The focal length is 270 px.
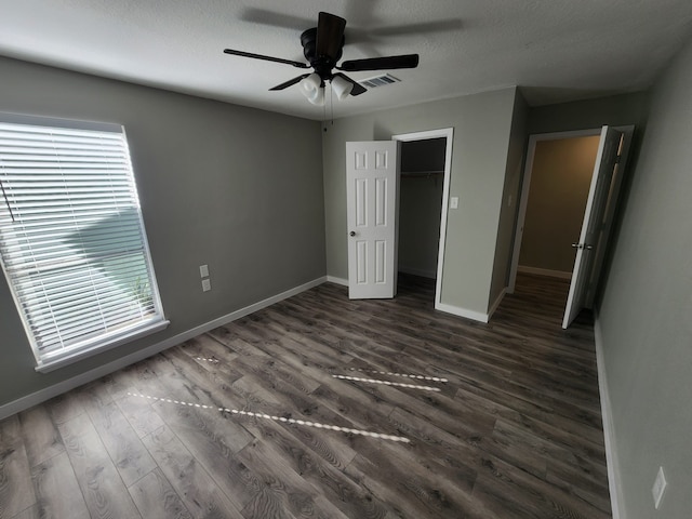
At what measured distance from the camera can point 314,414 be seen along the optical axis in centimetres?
195

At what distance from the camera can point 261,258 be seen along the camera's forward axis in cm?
355

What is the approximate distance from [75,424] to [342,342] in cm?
209

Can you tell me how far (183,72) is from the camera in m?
2.13

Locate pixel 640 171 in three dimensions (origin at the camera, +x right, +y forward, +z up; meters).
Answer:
(2.52, 2.34, 0.75)

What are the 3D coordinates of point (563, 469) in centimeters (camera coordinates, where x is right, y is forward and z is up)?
(123, 154, -119)

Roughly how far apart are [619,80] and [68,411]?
16.9ft

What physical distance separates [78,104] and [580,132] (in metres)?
4.74

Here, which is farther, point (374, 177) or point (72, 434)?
point (374, 177)

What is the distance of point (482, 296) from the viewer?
10.2 feet

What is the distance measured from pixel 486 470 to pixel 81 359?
307 cm

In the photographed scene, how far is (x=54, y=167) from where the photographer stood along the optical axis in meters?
2.01

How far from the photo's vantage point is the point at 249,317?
341 cm

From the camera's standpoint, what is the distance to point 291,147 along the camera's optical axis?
3.65 metres

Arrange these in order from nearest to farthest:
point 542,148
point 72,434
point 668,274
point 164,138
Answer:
point 668,274 → point 72,434 → point 164,138 → point 542,148

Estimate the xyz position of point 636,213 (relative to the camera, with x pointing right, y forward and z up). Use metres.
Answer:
(2.33, 2.19, 0.37)

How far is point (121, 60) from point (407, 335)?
326 cm

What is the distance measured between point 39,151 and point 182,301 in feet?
5.16

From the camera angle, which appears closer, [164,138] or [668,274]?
[668,274]

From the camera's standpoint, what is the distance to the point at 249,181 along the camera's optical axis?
128 inches

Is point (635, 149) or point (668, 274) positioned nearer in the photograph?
point (668, 274)

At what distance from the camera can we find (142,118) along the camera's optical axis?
2377 millimetres

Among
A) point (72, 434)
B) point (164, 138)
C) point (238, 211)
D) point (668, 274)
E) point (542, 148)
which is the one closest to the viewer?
point (668, 274)
